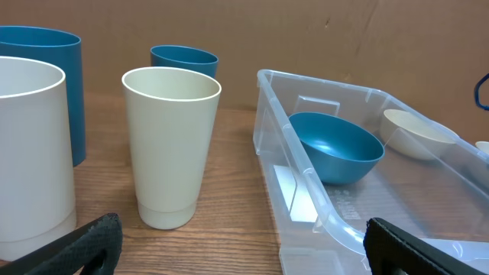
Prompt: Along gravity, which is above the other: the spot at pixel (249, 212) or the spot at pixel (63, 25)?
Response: The spot at pixel (63, 25).

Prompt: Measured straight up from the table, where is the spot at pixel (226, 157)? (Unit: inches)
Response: 0.0 inches.

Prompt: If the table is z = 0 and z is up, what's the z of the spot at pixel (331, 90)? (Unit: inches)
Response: 4.7 inches.

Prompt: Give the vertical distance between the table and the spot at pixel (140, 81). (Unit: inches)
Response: 6.2 inches.

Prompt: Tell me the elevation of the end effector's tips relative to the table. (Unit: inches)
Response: 6.7 inches.

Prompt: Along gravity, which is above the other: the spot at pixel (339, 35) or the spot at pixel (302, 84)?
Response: The spot at pixel (339, 35).

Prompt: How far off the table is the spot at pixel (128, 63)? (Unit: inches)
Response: 3.0 inches.

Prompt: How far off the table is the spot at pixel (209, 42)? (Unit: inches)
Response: 5.8 inches.

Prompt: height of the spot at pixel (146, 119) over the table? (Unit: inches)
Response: 5.7 inches.

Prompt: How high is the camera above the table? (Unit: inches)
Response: 9.7 inches.

